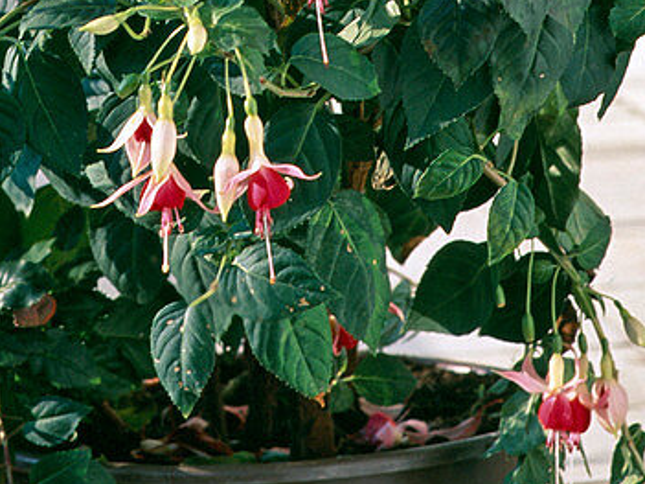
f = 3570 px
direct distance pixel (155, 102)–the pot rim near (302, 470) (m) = 0.44
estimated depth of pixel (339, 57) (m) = 2.50
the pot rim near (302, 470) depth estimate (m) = 2.72
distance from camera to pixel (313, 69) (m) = 2.48
